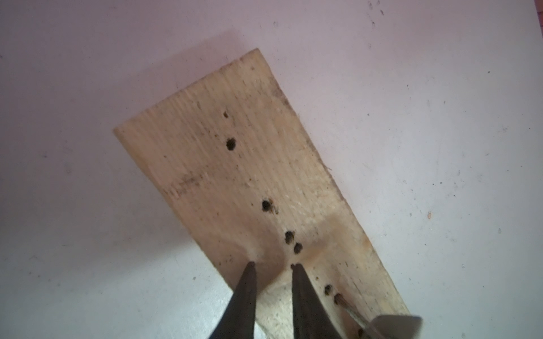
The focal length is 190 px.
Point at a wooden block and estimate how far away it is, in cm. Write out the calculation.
Location: (213, 175)
Endpoints: (205, 252), (332, 179)
Apparent span = √((332 - 205)² + (252 - 179)²) = 146 px
Real span ≈ 8.0 cm
Depth = focal length · real span / apparent span = 190 · 8.0 / 146 = 10.4 cm
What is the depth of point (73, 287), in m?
0.107
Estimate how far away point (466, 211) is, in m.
0.211
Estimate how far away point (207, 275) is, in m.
0.129
